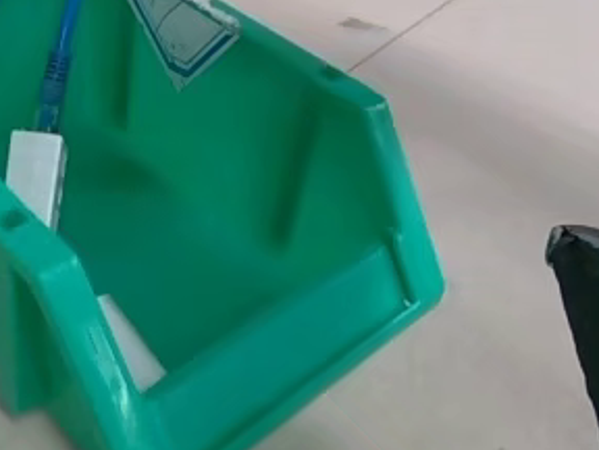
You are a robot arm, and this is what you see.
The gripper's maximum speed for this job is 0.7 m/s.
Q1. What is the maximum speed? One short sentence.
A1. The maximum speed is 0.7 m/s.

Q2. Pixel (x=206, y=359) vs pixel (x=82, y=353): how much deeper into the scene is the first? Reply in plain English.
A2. About 2.7cm further away.

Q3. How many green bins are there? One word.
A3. One

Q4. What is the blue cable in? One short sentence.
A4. The blue cable is in the green bin.

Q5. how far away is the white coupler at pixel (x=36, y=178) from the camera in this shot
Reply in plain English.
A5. I'd say 24.7cm.

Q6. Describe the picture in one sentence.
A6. A green plastic bin holding white pieces and a blue cable sits on a pale surface, with a black object at the right edge.

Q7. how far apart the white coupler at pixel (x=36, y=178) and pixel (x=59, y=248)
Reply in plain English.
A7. That's roughly 8.2cm.

